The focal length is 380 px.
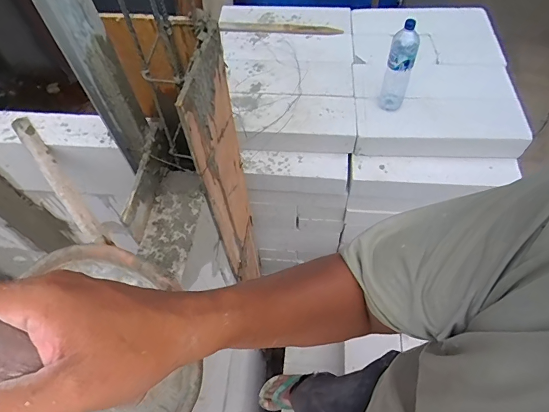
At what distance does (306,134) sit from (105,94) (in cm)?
73.4

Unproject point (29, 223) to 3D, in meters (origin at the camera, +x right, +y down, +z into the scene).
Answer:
(-0.776, 0.058, 1.215)

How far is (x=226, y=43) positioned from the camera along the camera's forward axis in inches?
61.37

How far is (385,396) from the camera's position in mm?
452

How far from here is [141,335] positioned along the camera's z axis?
231mm

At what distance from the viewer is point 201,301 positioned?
10.74 inches

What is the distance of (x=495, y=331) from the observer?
225mm

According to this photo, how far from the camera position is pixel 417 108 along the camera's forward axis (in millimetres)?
1355

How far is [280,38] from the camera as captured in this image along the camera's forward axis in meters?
1.570

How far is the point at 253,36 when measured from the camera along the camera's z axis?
5.205ft

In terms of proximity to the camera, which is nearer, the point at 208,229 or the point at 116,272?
the point at 116,272

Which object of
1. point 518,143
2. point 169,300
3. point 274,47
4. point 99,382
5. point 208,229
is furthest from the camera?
point 274,47

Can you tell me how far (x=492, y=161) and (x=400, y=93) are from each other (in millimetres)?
415

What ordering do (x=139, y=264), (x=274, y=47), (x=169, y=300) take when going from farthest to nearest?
1. (x=274, y=47)
2. (x=139, y=264)
3. (x=169, y=300)

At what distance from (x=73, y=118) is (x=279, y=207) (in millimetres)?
822

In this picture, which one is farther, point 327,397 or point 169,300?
point 327,397

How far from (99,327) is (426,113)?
137.4 centimetres

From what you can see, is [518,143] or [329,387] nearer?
[329,387]

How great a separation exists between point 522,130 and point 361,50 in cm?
71.6

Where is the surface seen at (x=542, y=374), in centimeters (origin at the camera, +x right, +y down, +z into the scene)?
(14.9, 9.4, 20.1)

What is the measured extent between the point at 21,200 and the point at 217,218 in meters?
0.620

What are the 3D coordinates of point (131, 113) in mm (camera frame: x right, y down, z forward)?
(-271, -174, 728)

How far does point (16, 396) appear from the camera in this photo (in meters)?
0.200
